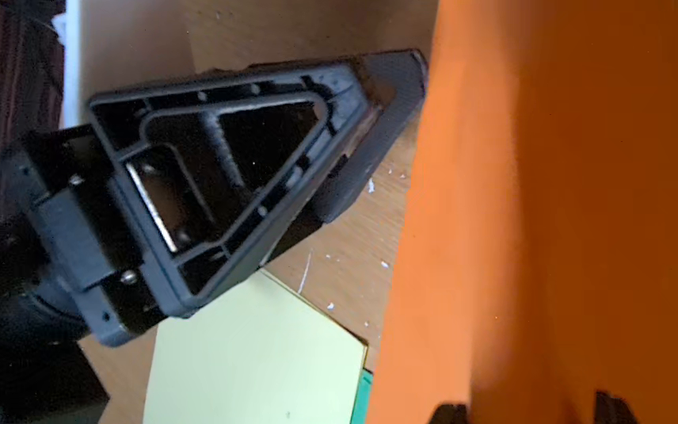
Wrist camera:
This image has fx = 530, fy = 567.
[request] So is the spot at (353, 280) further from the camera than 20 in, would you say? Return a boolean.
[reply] False
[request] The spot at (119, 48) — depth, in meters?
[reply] Approximately 0.205 m.
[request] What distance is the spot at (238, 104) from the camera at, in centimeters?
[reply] Maybe 18.0 cm.
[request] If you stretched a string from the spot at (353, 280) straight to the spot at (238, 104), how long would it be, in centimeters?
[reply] Straight line: 15.0 cm.
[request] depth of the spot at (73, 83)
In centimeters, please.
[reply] Approximately 19.9 cm.
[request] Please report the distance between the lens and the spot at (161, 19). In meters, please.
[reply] It's about 0.213 m away.
